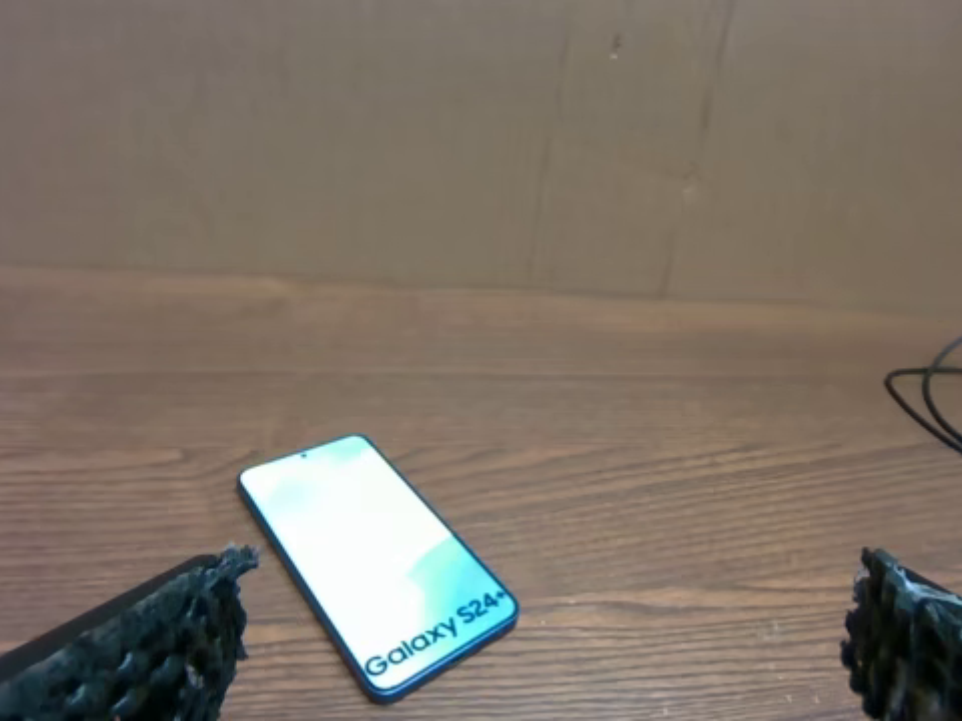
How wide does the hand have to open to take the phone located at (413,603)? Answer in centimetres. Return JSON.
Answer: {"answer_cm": 7.4}
